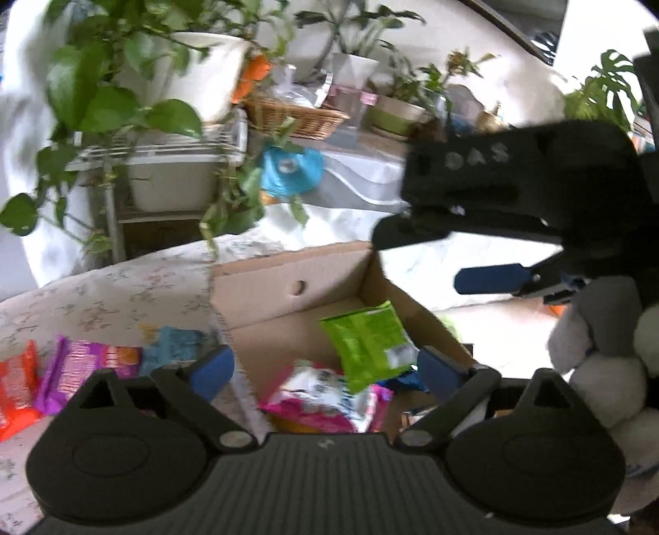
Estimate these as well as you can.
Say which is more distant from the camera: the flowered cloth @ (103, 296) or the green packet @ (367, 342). the flowered cloth
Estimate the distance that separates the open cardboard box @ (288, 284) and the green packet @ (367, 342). 10.7 centimetres
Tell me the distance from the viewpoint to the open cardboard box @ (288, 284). 30.7 centimetres
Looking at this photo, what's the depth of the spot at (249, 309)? 29.1 centimetres
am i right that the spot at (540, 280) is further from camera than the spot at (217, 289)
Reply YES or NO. NO
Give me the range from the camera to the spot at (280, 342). 29.9 centimetres
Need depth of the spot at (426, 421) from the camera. 6.6 centimetres
